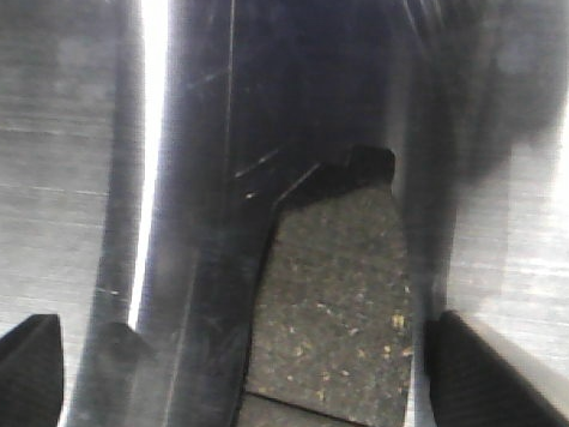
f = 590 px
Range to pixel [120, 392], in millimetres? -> 140 millimetres
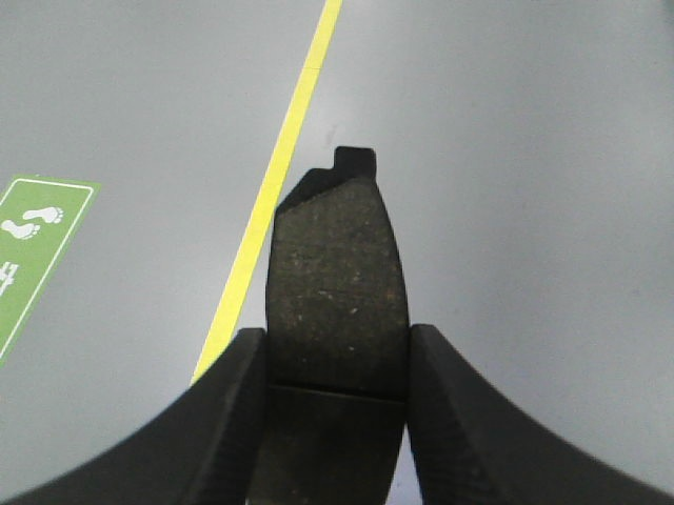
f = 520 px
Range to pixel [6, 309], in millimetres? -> 1232 millimetres
